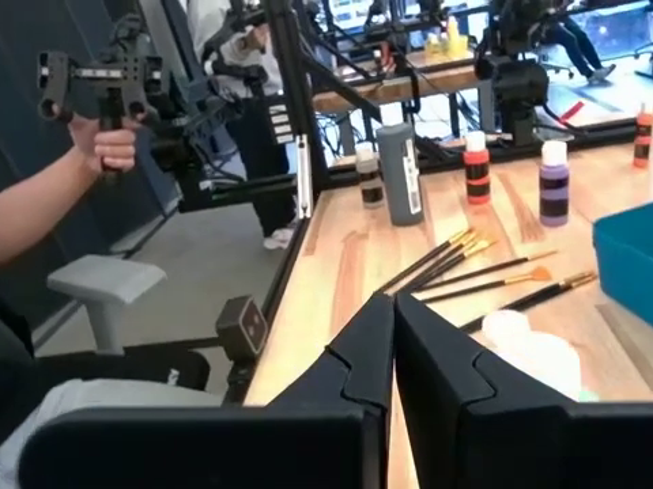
**Which would the camera see as farther away: the spot at pixel <168, 213> or the white bottle cap at <505, 326>? Return JSON.**
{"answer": "spot at pixel <168, 213>"}

**Tell me which of the spot at pixel <26, 131> and the person at <8, 232> sits nearer to the lens. Return JSON.**
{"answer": "person at <8, 232>"}

**From the camera, how far is the brushes at <484, 270> (cm)? Return JSON.**
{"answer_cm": 47.4}

**how far away is the spot at pixel <595, 137> from the camera in this shot
(Unit: cm) Return JSON.**
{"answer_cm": 70.7}

**What's the depth of the spot at pixel <525, 463> in this frame (cm)? Return JSON.**
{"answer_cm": 4.2}

**Looking at this photo, is the spot at pixel <202, 254> or the spot at pixel <312, 68> farther from where the picture was taken? Return JSON.**
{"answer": "spot at pixel <202, 254>"}

